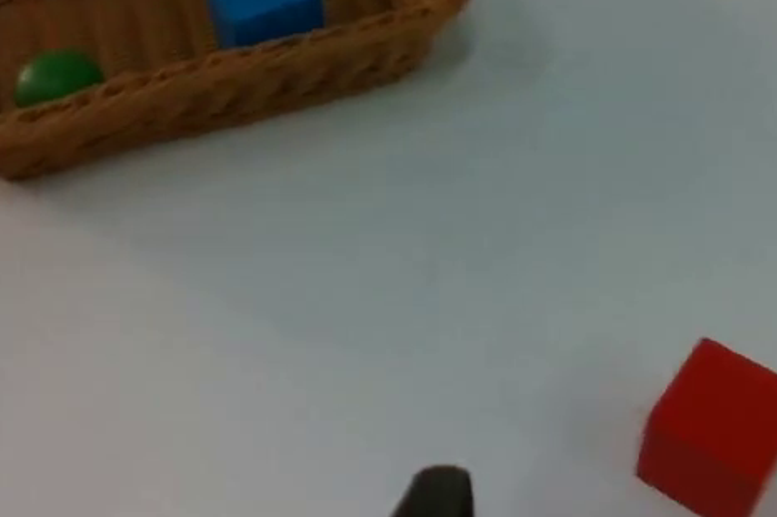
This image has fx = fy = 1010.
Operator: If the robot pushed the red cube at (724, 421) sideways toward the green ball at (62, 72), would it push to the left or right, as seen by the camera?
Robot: left
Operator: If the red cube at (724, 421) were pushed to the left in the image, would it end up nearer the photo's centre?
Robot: yes
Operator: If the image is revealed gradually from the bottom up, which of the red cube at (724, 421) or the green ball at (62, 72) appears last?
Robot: the green ball
